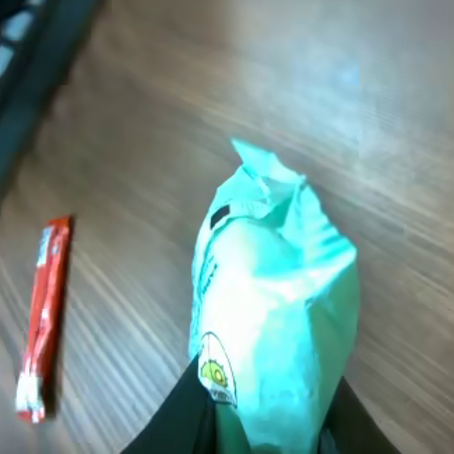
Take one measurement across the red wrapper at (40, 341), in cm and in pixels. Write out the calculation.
Real span ≈ 14.8 cm
Edge pixels: (28, 420), (60, 219)
Span in pixels = √((60 − 28)² + (420 − 219)²) = 204 px
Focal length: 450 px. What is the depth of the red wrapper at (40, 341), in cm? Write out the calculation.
Distance = focal length × real span / span in pixels = 450 × 14.8 / 204 = 32.6 cm
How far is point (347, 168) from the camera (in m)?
0.246
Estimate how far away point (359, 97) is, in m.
0.253
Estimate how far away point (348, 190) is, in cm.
24.2
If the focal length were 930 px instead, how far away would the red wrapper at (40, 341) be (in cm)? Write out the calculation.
Distance = focal length × real span / span in pixels = 930 × 14.8 / 204 = 67.5 cm
